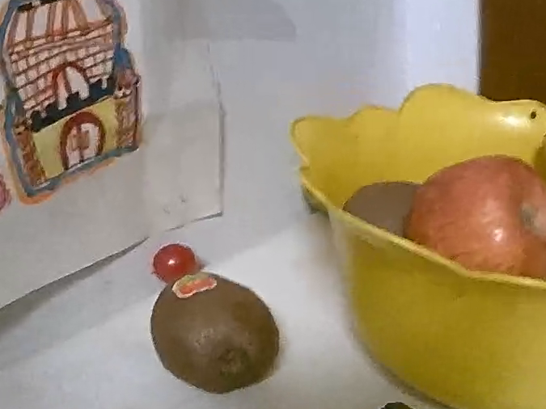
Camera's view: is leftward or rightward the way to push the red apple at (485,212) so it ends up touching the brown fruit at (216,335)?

Leftward

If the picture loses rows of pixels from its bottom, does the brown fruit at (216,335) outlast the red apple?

No

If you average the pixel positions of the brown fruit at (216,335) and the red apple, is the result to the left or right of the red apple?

Left

